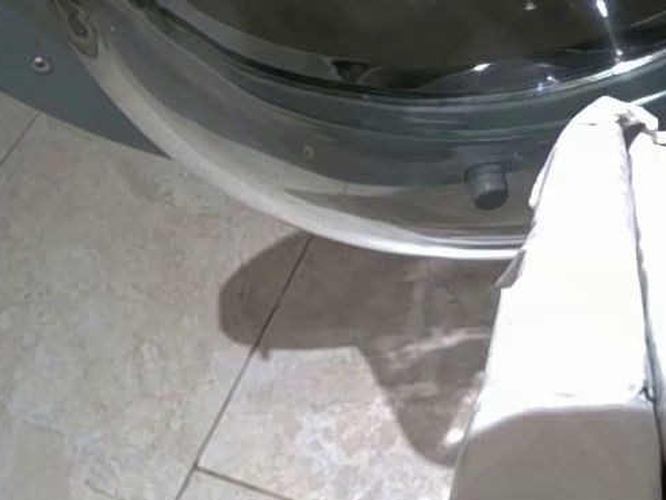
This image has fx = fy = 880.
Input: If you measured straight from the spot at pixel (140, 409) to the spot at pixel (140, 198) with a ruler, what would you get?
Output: About 215 millimetres apart.
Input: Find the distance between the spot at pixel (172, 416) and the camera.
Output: 800 millimetres or so.
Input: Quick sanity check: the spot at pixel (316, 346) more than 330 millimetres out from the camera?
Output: Yes
